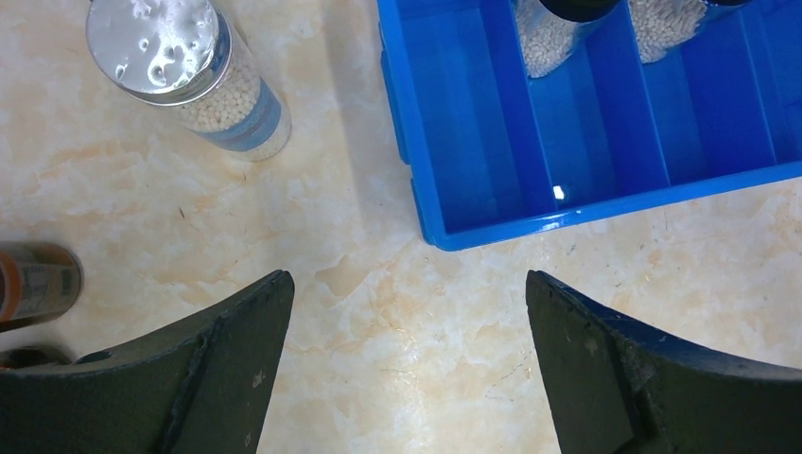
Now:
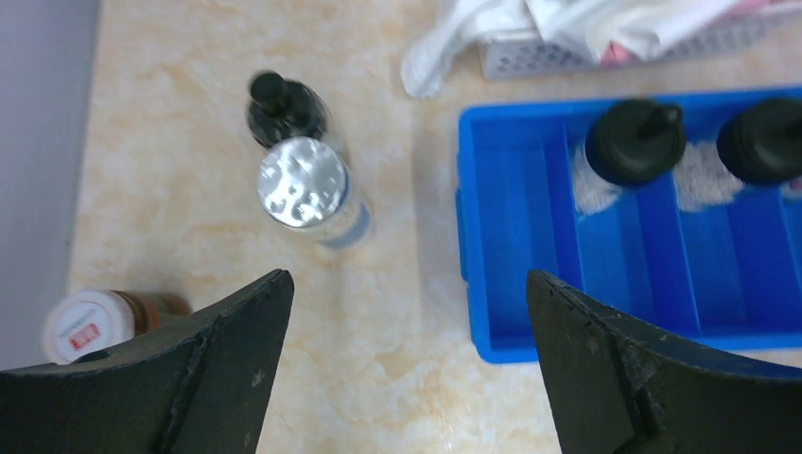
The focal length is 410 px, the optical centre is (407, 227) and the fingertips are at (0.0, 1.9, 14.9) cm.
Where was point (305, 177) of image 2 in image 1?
[163, 24]
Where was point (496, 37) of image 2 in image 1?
out of view
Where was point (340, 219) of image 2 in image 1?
[231, 94]
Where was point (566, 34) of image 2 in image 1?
out of view
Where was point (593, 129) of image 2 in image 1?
out of view
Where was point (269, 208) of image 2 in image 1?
[116, 76]
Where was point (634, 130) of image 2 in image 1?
out of view
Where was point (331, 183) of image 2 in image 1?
[201, 29]
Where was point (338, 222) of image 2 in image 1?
[228, 96]
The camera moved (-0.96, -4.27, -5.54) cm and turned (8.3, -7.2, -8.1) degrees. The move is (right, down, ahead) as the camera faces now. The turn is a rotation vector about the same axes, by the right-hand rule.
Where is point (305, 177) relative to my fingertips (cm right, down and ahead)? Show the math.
In image 1: (163, 24)
Lens distortion: small
With the camera's turn undone = (163, 24) rotated by (-8.3, 7.2, 8.1) degrees = (263, 78)
Shift in y = 78 - 177 = -99 px
Pixels from centre = 78 - 227 = -149 px
Depth = (focal length * move down - pixels from centre * move ahead) / shift = (410 * (-4.27) - (-149) * (-5.54)) / (-99) = (-1750.7 - 825.46) / (-99) = -2576.16 / (-99) = 26.0 cm
Right of the camera = (x - centre x) * depth / focal length = (305 - 407) * 26.0 / 410 = -6.5 cm
Down from the camera = (y - centre y) * depth / focal length = (177 - 227) * 26.0 / 410 = -3.2 cm
Offset = (right, down, depth) - fingertips = (-6.5, -3.2, 26.0) - (0.0, 1.9, 14.9) = (-6.5, -5.1, 11.1) cm
Would the fingertips close on that exact spot? no
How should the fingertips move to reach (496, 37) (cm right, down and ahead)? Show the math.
In image 1: out of view, so can't triangulate
Estimated depth ~ 33.7 cm
Right of the camera = (x - centre x) * depth / focal length = (496 - 407) * 33.7 / 410 = 7.3 cm
Down from the camera = (y - centre y) * depth / focal length = (37 - 227) * 33.7 / 410 = -15.6 cm
Offset = (right, down, depth) - fingertips = (7.3, -15.6, 33.7) - (0.0, 1.9, 14.9) = (7.3, -17.5, 18.8) cm
Would the fingertips close on that exact spot? no
